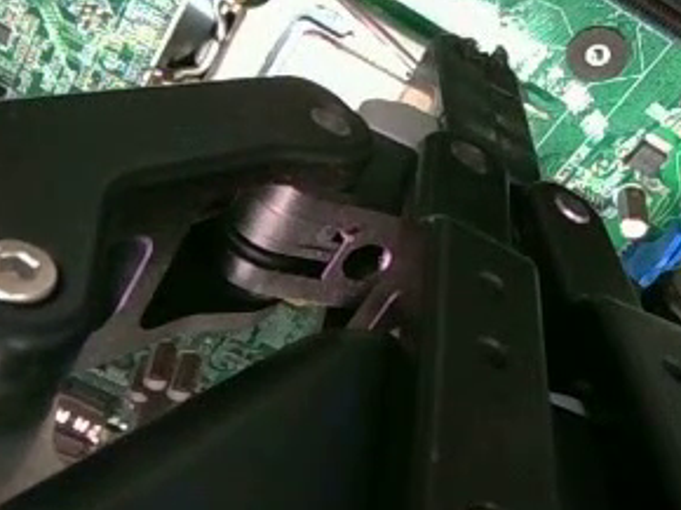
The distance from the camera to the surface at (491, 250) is 10.1 cm.
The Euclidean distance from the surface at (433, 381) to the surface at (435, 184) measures 3.8 cm.
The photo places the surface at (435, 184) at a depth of 11.3 cm.
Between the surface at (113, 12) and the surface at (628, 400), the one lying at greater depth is the surface at (113, 12).
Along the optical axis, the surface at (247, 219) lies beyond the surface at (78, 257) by 3.3 cm.
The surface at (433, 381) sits 8.0 cm from the camera.
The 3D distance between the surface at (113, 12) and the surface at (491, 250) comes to 11.7 cm.
